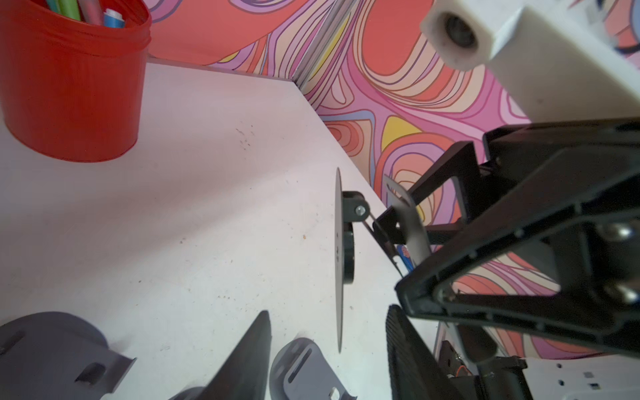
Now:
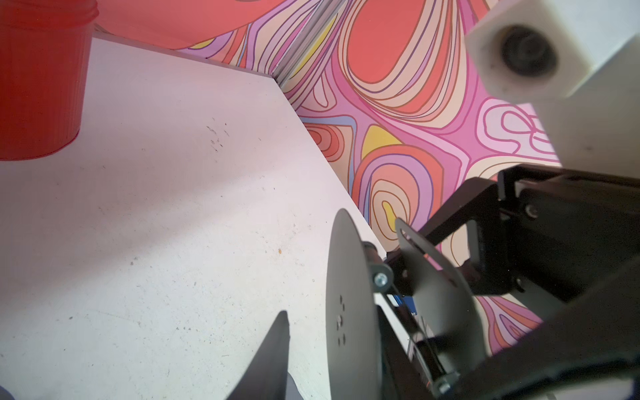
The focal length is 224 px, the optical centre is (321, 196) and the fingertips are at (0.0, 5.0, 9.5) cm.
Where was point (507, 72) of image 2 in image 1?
[455, 47]
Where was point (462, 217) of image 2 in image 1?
[444, 174]
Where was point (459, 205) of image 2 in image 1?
[441, 164]
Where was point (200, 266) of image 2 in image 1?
[235, 247]
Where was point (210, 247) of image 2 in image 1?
[243, 231]
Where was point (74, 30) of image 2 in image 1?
[133, 55]
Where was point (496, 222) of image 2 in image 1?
[476, 177]
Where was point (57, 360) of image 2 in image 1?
[132, 312]
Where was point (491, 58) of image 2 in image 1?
[441, 38]
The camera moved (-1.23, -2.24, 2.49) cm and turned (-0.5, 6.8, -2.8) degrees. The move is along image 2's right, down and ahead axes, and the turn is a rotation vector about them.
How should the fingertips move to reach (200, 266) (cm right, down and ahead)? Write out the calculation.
Match in image 1: (235, 247)
Lens distortion: small
Corrected for the turn = (235, 247) rotated by (0.5, -6.8, 2.8) degrees = (201, 243)
Disparity in y = 243 - 266 = -23 px
Pixels from centre = 243 - 196 = 47 px
Depth = (focal length · move down - pixels from centre · move ahead) / disparity = (224 · (-2.24) - 47 · 2.49) / (-23) = (-501.76 - 117.03) / (-23) = -618.79 / (-23) = 26.9 cm
Right of the camera ≈ -14.5 cm
Down from the camera ≈ 7.8 cm
From the fingertips = (right, down, depth) - fingertips = (-14.5, 7.8, 26.9) - (0.0, 5.0, 9.5) = (-14.5, 2.8, 17.4) cm
Would closing now pinch that exact spot? no
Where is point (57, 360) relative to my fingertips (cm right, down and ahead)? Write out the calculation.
Match in image 1: (132, 312)
Lens distortion: small
Corrected for the turn = (132, 312) rotated by (0.5, -6.8, 2.8) degrees = (76, 312)
Disparity in y = 312 - 360 = -48 px
Pixels from centre = 312 - 196 = 116 px
Depth = (focal length · move down - pixels from centre · move ahead) / disparity = (224 · (-2.24) - 116 · 2.49) / (-48) = (-501.76 - 288.84) / (-48) = -790.6 / (-48) = 16.5 cm
Right of the camera ≈ -19.5 cm
Down from the camera ≈ 11.3 cm
From the fingertips = (right, down, depth) - fingertips = (-19.5, 11.3, 16.5) - (0.0, 5.0, 9.5) = (-19.5, 6.3, 7.0) cm
Would closing now pinch that exact spot? no
